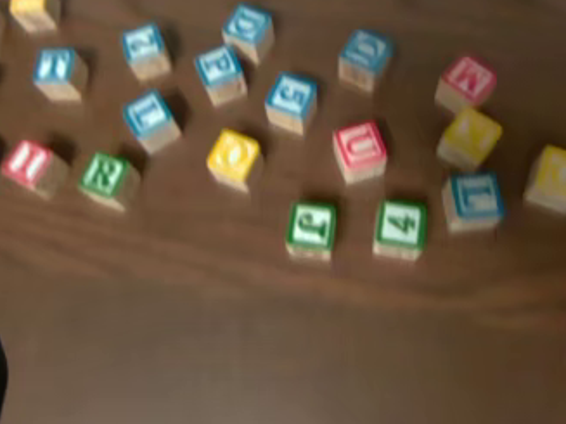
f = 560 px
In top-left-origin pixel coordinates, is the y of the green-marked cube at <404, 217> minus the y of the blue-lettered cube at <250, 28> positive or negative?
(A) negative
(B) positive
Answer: B
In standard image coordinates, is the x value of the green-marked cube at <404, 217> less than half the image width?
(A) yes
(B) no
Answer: B
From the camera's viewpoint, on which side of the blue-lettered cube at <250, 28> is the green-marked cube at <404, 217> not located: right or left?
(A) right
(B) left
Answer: B
